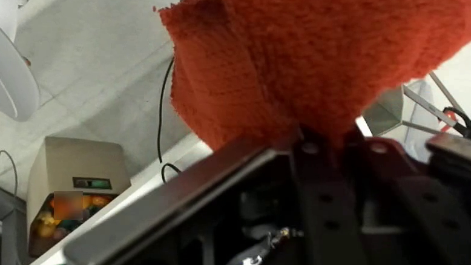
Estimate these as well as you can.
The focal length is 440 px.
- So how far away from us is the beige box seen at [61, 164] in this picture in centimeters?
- about 139.8 cm
